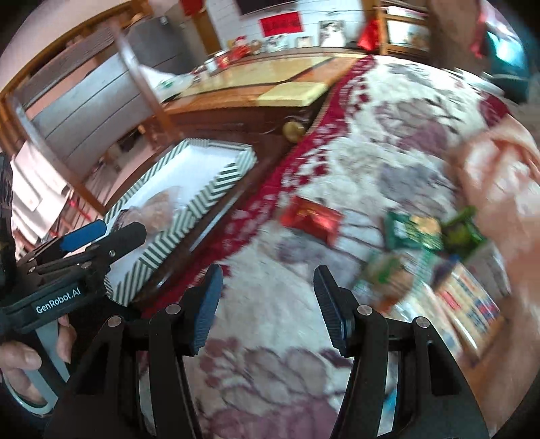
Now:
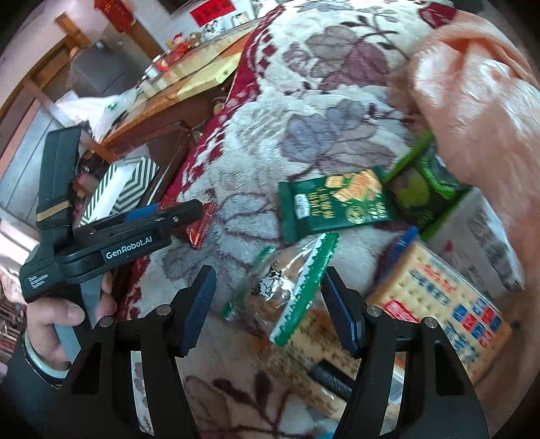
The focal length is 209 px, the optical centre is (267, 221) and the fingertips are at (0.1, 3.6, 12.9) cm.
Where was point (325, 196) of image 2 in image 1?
[411, 226]
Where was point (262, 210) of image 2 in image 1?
[369, 226]
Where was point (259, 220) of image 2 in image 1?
[367, 232]
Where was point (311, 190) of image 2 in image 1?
[403, 221]
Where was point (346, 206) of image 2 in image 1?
[423, 236]
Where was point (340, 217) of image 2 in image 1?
[419, 241]
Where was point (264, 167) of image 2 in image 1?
[369, 196]
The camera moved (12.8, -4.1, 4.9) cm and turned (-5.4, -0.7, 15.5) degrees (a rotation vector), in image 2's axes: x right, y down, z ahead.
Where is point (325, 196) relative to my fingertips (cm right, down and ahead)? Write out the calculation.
Match in image 1: (411, 226)
Lens distortion: too large to triangulate
Depth ≈ 15.6 cm
Right of the camera ≈ 4.5 cm
Down from the camera ≈ -1.9 cm
Offset = (right, down, depth) - fingertips = (4.5, -1.9, 15.6) - (0.1, 3.6, 12.9) = (4.4, -5.5, 2.7) cm
Would closing now pinch that exact spot? no
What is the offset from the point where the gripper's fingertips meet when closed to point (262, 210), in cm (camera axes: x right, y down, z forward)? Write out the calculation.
Match in image 1: (369, 226)
Lens distortion: too large to triangulate
Depth ≈ 18.4 cm
Right of the camera = (x - centre x) · depth / focal length = (262 - 267) · 18.4 / 209 = -0.4 cm
Down from the camera = (y - centre y) · depth / focal length = (210 - 221) · 18.4 / 209 = -1.0 cm
Offset = (right, down, depth) - fingertips = (-0.4, -1.0, 18.4) - (0.1, 3.6, 12.9) = (-0.5, -4.6, 5.5) cm
Would closing now pinch that exact spot? no
